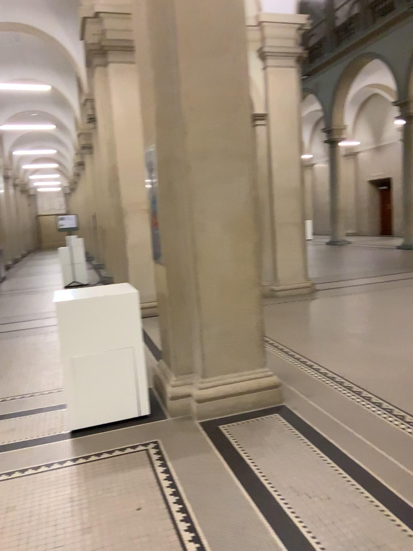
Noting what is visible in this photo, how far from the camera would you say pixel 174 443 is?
310 cm

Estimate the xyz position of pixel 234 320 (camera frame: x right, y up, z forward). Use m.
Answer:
(0.21, -0.36, 3.56)

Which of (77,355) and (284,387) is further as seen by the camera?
(284,387)

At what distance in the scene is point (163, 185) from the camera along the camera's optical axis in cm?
345

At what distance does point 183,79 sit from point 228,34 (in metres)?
0.47

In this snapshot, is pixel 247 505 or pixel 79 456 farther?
pixel 79 456

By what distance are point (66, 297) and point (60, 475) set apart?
1204 mm

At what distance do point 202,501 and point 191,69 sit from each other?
2810 mm

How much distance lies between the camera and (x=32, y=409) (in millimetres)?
3830

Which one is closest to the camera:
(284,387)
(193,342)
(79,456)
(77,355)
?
(79,456)

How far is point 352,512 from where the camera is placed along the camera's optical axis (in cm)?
228

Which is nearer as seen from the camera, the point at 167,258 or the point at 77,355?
the point at 77,355

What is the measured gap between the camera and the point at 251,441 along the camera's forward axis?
10.0ft

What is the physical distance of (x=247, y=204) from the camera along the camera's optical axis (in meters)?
3.48

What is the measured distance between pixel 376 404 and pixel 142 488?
187cm

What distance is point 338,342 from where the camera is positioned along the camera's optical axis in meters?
4.95

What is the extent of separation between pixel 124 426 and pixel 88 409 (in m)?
0.30

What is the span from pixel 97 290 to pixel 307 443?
6.10ft

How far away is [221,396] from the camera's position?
3541mm

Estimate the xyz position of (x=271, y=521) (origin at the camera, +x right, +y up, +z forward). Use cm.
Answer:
(31, -122, 226)

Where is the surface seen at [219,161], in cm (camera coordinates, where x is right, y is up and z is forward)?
(9, 83, 339)

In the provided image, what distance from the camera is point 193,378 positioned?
3580mm

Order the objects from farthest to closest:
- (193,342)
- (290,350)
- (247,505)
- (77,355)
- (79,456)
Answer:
(290,350) → (193,342) → (77,355) → (79,456) → (247,505)
